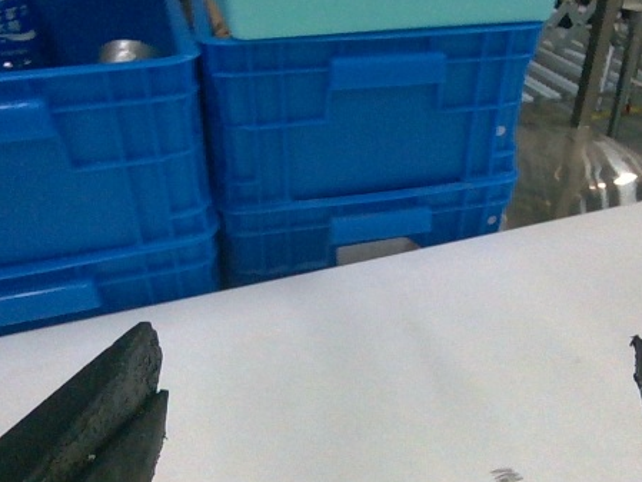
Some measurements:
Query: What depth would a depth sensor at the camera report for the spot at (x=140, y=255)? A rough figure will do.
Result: 50 cm
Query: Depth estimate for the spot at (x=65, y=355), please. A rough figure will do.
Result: 46 cm
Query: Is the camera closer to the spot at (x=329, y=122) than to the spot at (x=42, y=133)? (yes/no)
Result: No
